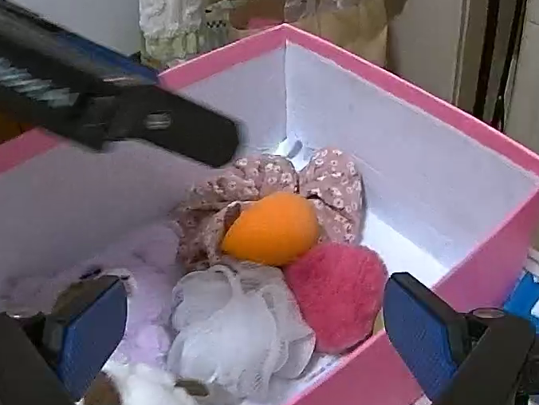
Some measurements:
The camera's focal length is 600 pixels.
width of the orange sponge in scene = 47 millimetres
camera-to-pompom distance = 292 millimetres
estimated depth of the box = 307 millimetres
